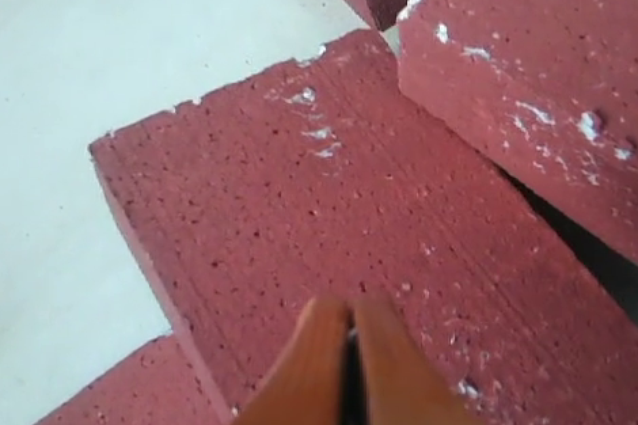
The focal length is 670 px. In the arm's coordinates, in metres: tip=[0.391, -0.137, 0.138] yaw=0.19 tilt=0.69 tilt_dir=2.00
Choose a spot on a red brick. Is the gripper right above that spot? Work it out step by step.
Red brick: pixel (246, 223)
Spot straight below the gripper: (417, 365)
Offset right in the image ~ -0.045 m
Offset up in the image ~ 0.040 m
Image right, in the arm's axes = (cos(yaw), sin(yaw)) = (cos(0.19), sin(0.19)) = (0.982, 0.189)
Image up, in the arm's axes = (-sin(yaw), cos(yaw)) = (-0.189, 0.982)
Move = offset right * image right + offset up * image up = -0.045 * (0.982, 0.189) + 0.040 * (-0.189, 0.982) = (-0.052, 0.031) m
Goal = tip + move = (0.391, -0.137) + (-0.052, 0.031) = (0.339, -0.106) m
Distance to move = sqrt((-0.052)**2 + 0.031**2) = 0.061 m
Lined up (within 0.02 m)? 0.061 >= 0.02, so no
